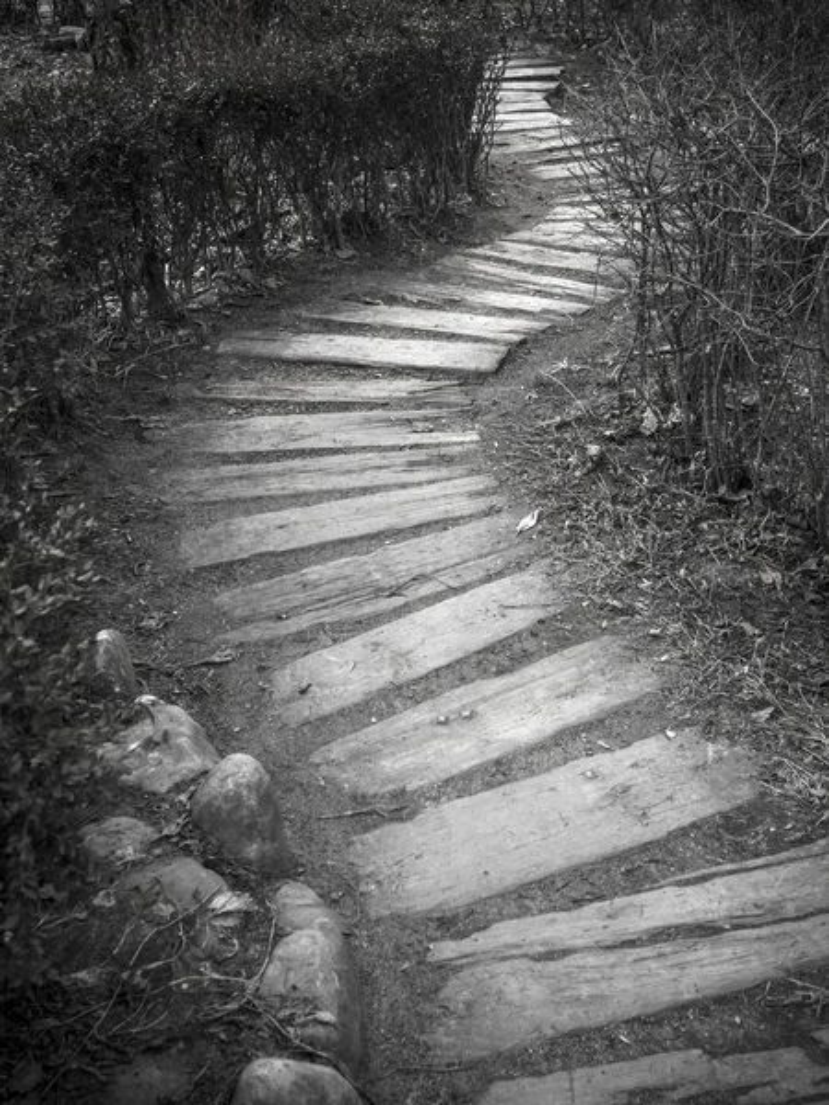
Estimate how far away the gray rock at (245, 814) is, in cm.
268.9
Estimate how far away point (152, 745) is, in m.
2.867
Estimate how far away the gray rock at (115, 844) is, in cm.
257.8
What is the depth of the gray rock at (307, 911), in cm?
254.5
